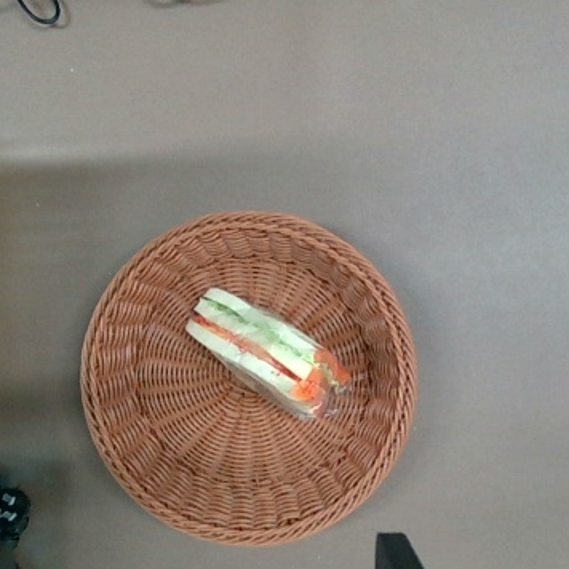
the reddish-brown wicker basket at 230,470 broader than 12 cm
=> Yes.
